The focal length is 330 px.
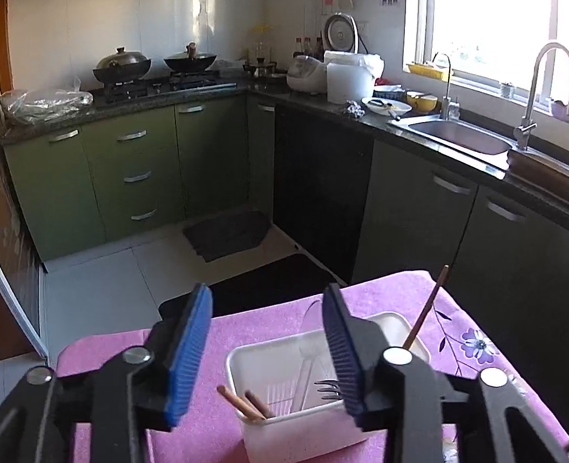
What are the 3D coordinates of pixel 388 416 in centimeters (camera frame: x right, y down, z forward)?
(2.5, 4.3, 6.6)

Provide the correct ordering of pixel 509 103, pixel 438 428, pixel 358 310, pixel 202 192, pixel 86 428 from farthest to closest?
1. pixel 202 192
2. pixel 509 103
3. pixel 358 310
4. pixel 86 428
5. pixel 438 428

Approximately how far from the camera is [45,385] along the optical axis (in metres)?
0.059

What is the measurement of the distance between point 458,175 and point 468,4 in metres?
1.016

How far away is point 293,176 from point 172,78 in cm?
94.3

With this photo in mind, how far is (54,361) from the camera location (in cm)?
105.2

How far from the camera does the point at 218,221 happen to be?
1954mm

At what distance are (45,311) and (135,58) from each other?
1.344 metres

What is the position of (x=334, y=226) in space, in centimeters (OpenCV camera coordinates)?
(21.2, -2.0, 140.5)

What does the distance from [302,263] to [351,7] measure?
4.691ft

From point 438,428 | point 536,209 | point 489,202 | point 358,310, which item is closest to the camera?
point 438,428

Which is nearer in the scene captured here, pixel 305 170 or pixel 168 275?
pixel 305 170

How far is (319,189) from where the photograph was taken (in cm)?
140.9

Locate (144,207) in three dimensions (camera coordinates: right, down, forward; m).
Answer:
(-0.742, -0.121, 1.658)

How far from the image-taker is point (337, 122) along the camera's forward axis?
3.874ft

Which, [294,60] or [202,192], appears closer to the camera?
[294,60]

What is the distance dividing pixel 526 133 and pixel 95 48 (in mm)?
2155

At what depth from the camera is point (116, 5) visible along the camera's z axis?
142.4 centimetres

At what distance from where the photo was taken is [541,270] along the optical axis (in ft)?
2.199

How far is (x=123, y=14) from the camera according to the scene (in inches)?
58.26

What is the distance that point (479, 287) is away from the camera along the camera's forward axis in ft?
2.839

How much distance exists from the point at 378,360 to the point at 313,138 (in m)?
1.314

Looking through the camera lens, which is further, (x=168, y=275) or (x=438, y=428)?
(x=168, y=275)
